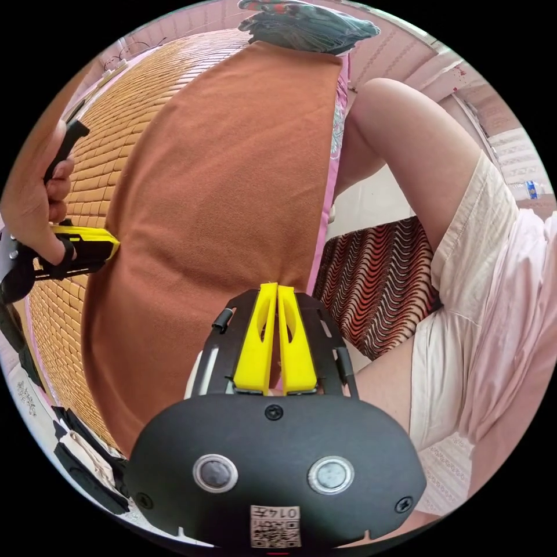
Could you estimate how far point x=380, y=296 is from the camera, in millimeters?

315 millimeters

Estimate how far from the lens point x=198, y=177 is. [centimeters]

13.9 centimeters

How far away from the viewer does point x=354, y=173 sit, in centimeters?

33.9 centimeters

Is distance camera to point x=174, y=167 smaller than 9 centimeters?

No

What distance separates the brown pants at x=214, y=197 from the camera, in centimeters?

14.5 centimeters

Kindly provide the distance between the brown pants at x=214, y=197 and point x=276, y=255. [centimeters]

8.7 centimeters

